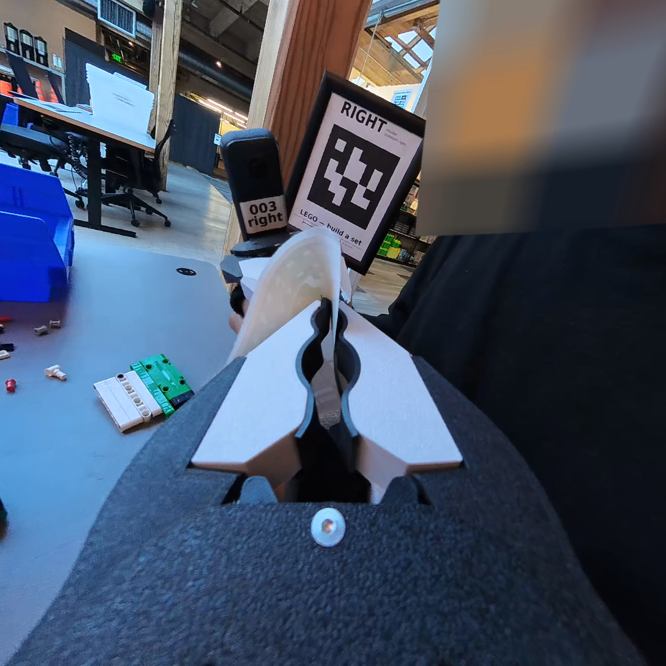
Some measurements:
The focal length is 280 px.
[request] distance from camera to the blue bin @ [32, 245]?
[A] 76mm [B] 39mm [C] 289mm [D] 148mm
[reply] [C]
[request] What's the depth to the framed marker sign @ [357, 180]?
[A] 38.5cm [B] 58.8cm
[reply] [B]
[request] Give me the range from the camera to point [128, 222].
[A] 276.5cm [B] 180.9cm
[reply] [A]
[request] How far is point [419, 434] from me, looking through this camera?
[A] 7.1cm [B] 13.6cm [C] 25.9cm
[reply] [A]
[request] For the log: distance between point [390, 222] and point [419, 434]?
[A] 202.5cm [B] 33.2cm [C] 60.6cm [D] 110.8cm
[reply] [C]
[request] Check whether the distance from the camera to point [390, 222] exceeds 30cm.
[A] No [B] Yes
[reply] [B]
